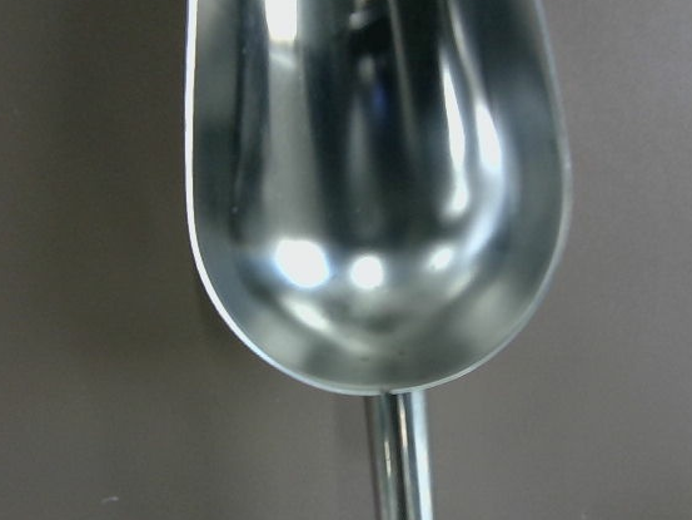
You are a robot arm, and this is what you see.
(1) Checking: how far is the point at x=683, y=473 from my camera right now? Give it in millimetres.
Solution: 234 mm
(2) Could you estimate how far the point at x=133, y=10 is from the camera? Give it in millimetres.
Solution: 157 mm
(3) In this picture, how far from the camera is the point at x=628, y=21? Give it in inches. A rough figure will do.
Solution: 7 in
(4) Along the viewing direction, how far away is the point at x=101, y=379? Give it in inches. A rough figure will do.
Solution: 8 in
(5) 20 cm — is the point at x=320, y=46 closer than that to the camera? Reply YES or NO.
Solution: YES
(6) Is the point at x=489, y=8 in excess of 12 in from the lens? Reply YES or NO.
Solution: NO
